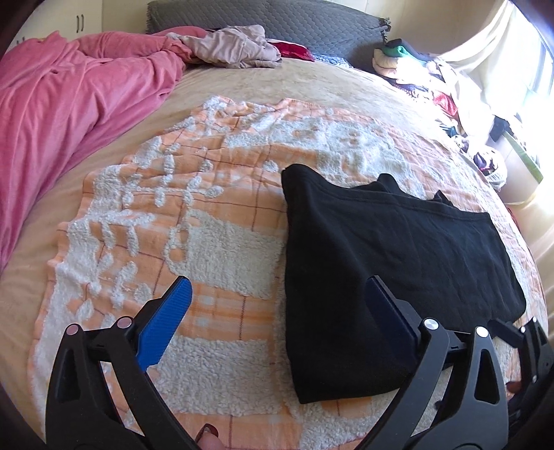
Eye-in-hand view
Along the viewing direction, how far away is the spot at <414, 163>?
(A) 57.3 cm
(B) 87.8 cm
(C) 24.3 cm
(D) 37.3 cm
D

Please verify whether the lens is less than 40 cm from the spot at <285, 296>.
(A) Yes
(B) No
A

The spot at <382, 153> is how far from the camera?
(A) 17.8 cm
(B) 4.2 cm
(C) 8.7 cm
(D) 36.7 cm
D

